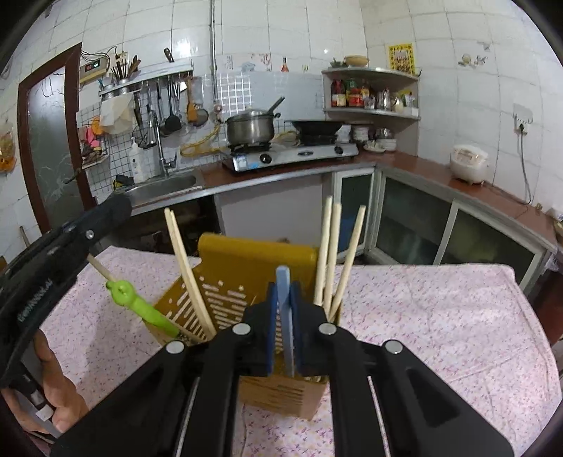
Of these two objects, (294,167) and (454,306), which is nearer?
(454,306)

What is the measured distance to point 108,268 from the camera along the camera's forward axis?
377mm

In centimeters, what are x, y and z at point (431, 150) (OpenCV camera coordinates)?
(108.7, -58.8, 122.0)

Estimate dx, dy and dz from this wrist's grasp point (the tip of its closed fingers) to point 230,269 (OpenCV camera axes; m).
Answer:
(-0.046, -0.003, 0.053)

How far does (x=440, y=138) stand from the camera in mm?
1114

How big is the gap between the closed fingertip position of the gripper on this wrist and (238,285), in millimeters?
74

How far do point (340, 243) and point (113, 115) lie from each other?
1.526 m

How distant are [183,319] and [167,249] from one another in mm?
1167

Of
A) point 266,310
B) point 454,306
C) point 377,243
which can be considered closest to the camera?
point 266,310

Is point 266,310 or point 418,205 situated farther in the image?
point 418,205

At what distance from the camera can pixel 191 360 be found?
0.065 metres

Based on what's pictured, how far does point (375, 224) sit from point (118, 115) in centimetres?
164.9

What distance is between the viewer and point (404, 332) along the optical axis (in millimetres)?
243

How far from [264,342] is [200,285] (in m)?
0.154

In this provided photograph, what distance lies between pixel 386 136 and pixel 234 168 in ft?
4.097

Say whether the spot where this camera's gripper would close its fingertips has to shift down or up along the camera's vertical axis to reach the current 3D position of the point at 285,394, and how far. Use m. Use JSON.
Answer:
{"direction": "down", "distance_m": 0.087}

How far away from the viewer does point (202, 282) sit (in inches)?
8.04

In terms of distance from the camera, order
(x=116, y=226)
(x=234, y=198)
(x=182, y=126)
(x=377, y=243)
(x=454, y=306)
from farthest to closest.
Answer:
(x=377, y=243), (x=182, y=126), (x=234, y=198), (x=454, y=306), (x=116, y=226)

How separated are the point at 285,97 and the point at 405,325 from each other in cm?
149.6

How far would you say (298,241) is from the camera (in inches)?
48.04

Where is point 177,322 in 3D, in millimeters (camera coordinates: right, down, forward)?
(-102, 89, 181)

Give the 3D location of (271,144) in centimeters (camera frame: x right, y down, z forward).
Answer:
(-6.0, -47.8, 113.1)

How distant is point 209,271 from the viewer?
0.628ft

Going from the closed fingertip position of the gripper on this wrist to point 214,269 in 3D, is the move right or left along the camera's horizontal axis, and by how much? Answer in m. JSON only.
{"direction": "left", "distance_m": 0.063}

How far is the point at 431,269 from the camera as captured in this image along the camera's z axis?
34.1 cm

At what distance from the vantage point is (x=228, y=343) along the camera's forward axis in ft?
0.225

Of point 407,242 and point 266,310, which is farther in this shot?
point 407,242
